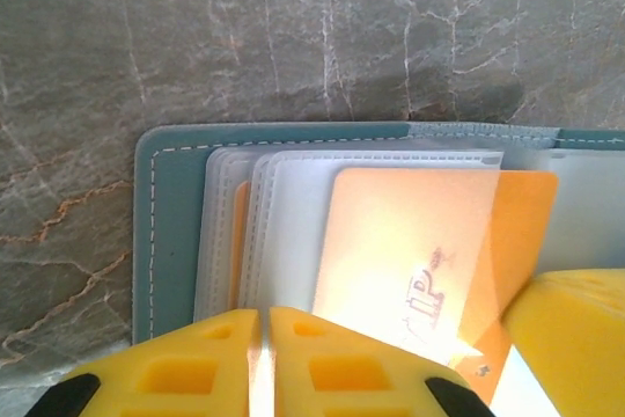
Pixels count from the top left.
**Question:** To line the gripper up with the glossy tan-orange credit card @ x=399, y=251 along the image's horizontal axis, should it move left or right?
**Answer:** Right.

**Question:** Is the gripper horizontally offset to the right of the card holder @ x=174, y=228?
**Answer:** Yes.

